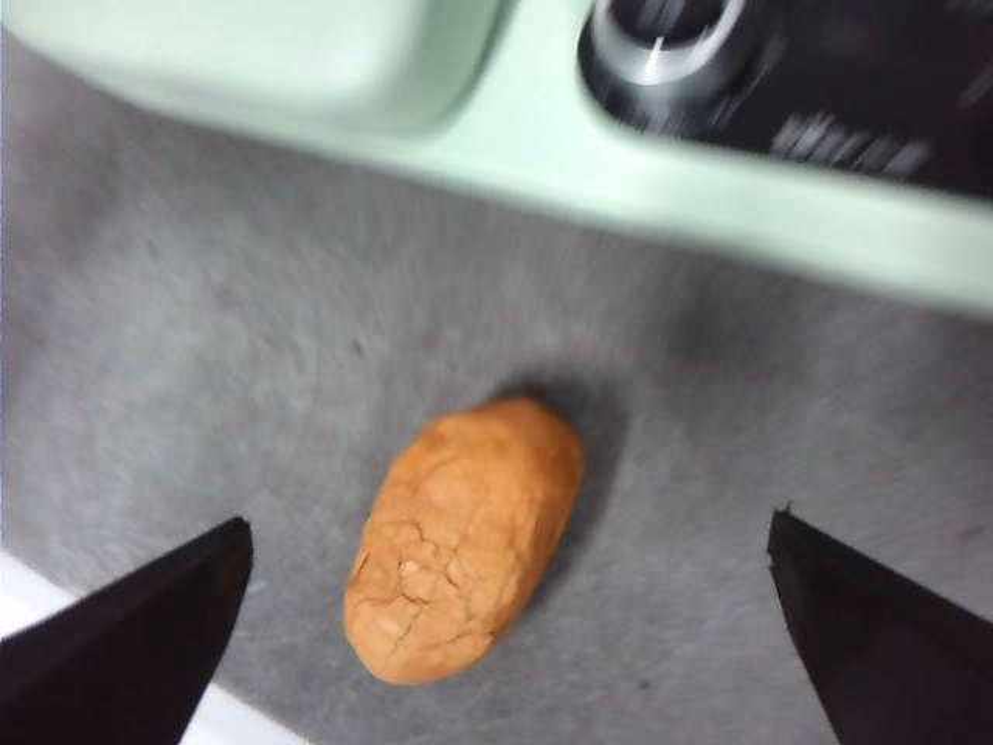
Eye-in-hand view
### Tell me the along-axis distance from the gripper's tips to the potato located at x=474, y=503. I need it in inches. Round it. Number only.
2

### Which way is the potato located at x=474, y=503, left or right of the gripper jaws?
left

